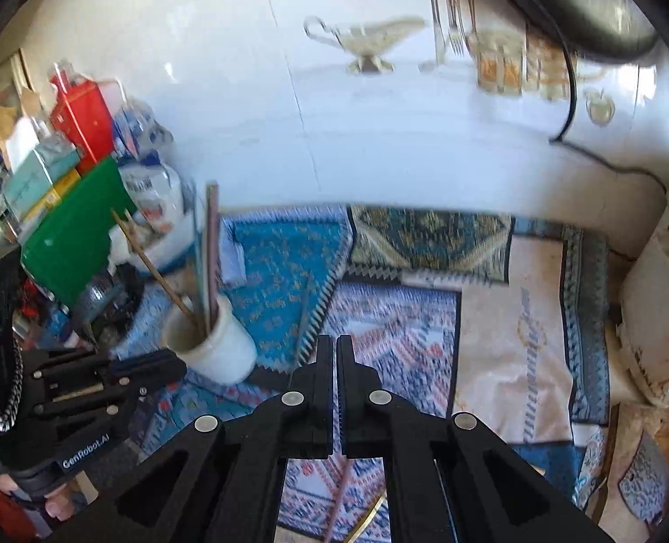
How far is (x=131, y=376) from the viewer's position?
12.3 cm

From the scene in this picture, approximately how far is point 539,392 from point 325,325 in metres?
0.285

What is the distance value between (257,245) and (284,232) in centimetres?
5.4

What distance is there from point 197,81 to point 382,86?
0.264 meters

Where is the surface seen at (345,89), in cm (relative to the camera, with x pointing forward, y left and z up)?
(26.9, -1.4, 21.4)

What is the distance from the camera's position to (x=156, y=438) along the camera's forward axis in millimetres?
263

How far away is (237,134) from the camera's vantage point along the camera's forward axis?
0.357 meters

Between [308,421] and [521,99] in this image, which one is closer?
[308,421]

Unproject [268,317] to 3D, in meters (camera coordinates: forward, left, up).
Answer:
(0.368, 0.092, -0.063)

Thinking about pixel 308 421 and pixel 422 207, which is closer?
pixel 308 421

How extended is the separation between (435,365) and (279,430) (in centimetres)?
26.4

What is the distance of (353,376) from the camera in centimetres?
8.8

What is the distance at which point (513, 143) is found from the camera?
0.248 metres

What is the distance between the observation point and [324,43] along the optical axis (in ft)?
0.744

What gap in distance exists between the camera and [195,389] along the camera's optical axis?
309 mm

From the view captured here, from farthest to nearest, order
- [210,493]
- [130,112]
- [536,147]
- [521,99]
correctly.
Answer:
[130,112]
[536,147]
[521,99]
[210,493]

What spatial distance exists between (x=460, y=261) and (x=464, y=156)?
0.505ft

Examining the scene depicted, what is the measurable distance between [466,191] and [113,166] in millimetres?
636

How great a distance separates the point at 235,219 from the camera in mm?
462

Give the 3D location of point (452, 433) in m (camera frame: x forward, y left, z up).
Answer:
(0.060, -0.033, -0.044)

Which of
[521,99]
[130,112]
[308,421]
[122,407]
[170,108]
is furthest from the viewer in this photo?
[170,108]

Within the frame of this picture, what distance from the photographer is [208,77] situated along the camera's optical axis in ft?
0.930
